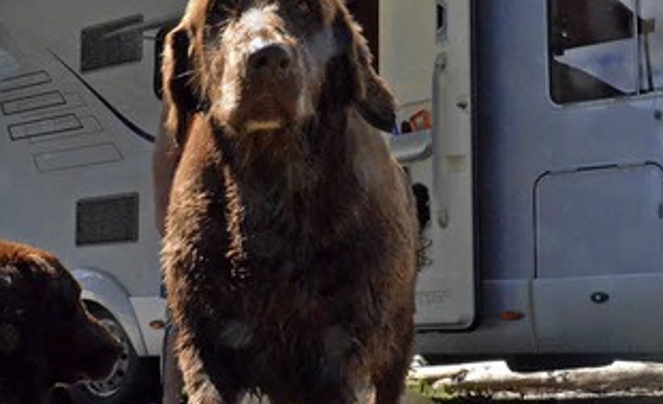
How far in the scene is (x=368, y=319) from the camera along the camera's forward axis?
319 cm

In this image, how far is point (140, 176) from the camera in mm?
8824

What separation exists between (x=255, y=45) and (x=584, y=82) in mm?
4190

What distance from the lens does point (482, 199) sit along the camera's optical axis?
706cm

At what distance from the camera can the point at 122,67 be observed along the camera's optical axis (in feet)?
29.6

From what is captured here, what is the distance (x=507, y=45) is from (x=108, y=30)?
3.41 meters

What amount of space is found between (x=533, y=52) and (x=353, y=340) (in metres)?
4.14

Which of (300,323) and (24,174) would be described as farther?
(24,174)

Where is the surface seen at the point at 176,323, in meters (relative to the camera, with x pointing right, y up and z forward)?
(-0.41, -0.33, 3.31)

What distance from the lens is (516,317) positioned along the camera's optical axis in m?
6.86

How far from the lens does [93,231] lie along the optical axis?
915cm

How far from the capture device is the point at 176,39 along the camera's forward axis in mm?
3596

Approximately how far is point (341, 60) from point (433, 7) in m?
3.88

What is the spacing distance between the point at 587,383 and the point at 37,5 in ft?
16.7

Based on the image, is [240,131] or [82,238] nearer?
[240,131]

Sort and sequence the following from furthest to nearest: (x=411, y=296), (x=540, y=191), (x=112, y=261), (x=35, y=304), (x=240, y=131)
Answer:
1. (x=112, y=261)
2. (x=540, y=191)
3. (x=411, y=296)
4. (x=35, y=304)
5. (x=240, y=131)

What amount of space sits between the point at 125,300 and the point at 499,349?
10.1 feet

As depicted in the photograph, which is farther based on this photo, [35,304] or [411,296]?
[411,296]

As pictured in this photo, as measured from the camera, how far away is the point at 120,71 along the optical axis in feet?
29.6

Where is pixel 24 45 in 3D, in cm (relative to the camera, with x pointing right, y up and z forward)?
(-235, 120, 974)

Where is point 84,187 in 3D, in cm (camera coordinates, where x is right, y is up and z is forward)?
(-180, 11, 921)

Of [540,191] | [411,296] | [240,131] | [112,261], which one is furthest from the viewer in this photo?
[112,261]

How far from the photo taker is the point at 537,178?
22.5 feet
